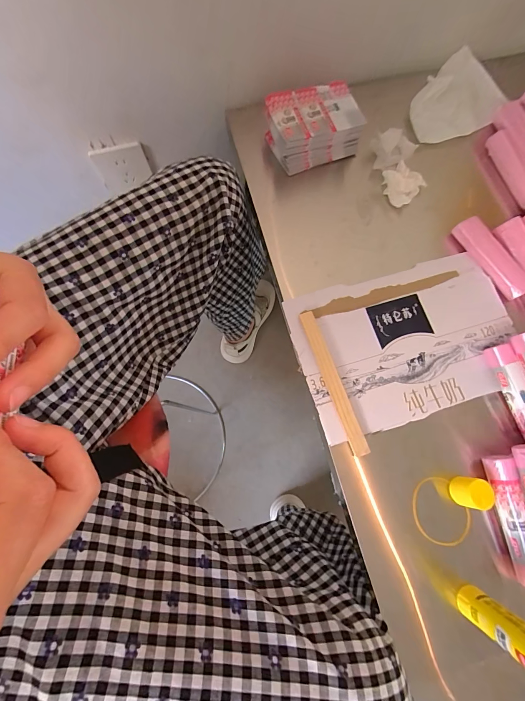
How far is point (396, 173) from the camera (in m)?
0.41
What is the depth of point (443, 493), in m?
0.32
